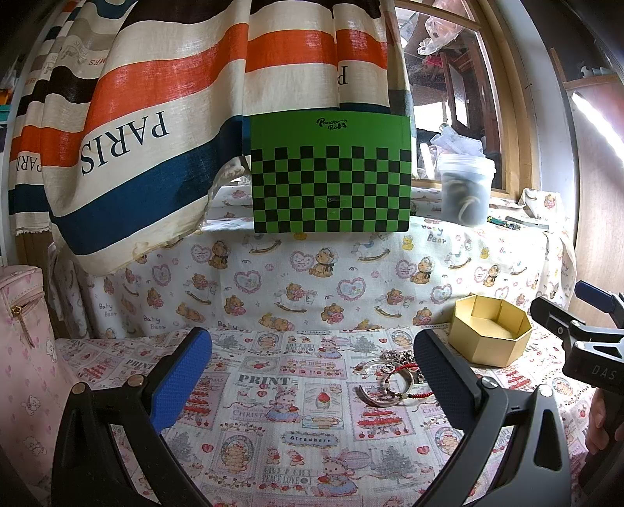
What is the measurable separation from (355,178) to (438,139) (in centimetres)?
36.4

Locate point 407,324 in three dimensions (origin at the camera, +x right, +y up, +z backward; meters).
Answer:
(0.139, -0.092, -0.313)

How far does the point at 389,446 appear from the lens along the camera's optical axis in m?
0.139

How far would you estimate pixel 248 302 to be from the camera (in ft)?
0.996

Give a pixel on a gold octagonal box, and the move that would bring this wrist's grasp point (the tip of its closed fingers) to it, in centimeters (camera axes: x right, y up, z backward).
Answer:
(489,337), offset (19.9, -5.1, -7.0)

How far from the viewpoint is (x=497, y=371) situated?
191 mm

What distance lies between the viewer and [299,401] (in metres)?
0.192

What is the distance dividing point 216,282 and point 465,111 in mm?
697

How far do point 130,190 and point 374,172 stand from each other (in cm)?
27.6

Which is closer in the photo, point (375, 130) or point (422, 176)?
point (375, 130)

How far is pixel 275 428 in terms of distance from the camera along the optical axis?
0.161m

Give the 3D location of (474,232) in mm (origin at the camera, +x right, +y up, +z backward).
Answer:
(223, 38, -268)

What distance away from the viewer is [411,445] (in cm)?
13.6

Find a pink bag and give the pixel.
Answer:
[19, 332]

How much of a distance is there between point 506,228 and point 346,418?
0.355 meters

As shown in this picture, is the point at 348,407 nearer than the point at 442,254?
Yes

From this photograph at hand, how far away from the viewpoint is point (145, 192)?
0.737 ft

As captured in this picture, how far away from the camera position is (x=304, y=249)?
0.281 m

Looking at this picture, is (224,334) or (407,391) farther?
(224,334)

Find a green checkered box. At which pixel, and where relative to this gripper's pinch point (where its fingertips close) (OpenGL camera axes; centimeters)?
[332,171], offset (2.2, 12.5, -10.1)
